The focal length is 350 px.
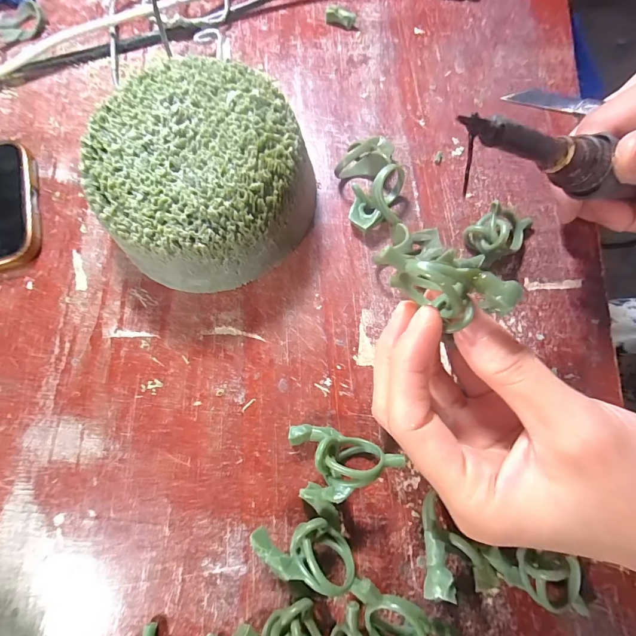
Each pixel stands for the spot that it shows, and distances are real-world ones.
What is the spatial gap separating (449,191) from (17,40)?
0.965 feet

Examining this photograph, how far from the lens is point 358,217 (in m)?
0.187

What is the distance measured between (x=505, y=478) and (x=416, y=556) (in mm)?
68

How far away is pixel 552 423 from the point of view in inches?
4.28

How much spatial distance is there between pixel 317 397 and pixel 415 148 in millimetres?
152

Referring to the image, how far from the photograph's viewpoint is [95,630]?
0.500 ft

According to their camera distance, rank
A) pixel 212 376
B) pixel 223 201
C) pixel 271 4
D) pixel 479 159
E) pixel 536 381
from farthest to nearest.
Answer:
pixel 271 4 > pixel 479 159 > pixel 212 376 > pixel 223 201 > pixel 536 381

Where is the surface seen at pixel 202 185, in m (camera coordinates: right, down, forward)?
(-0.049, -0.057, 0.151)

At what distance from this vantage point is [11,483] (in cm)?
16.9

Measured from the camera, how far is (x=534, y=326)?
0.177 meters

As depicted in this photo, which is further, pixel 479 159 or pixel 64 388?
pixel 479 159

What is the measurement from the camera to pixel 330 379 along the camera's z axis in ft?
0.575

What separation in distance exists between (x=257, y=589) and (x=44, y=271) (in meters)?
0.194

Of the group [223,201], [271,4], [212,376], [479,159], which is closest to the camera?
[223,201]

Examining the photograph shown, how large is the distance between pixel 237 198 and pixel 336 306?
0.234 feet

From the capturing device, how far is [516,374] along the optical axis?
0.382 ft

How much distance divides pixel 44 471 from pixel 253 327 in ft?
0.396

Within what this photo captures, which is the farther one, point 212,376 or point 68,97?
point 68,97

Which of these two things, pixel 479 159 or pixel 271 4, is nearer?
pixel 479 159

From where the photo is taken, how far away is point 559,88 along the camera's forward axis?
0.214 m

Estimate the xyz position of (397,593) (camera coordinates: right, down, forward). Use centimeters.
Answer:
(3.4, 11.8, 15.1)

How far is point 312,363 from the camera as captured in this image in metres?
0.177

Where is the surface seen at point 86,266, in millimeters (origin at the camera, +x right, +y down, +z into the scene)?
(-127, -28, 194)
